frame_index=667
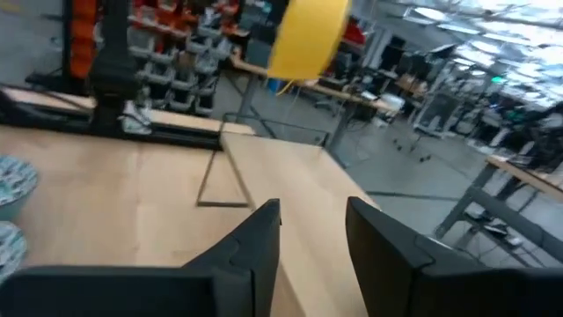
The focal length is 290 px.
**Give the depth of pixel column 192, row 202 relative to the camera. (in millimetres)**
496

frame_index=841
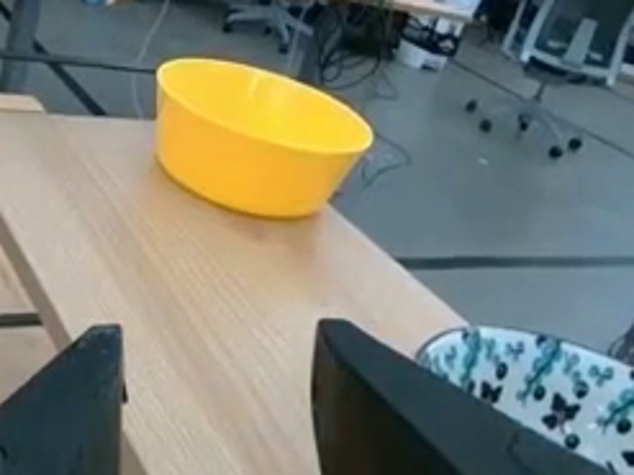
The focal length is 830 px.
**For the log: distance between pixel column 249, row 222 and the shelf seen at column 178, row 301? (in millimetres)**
95

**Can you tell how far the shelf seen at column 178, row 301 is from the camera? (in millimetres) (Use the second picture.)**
325

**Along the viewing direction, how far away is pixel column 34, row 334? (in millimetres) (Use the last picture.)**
502

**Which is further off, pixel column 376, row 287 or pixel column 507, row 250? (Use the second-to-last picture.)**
pixel column 507, row 250

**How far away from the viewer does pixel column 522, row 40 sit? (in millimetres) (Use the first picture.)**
4347

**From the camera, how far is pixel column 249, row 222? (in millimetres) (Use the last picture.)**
412

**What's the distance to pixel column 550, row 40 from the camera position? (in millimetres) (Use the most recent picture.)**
4992

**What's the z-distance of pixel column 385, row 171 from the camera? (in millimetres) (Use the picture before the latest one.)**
3378

